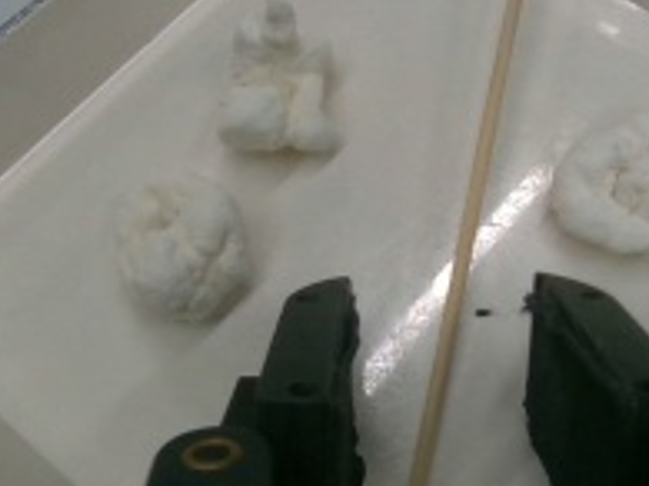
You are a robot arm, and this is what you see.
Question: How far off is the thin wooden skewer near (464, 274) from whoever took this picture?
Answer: 121 millimetres

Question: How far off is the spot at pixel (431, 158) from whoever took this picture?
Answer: 132 millimetres

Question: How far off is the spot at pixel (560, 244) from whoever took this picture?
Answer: 122 millimetres

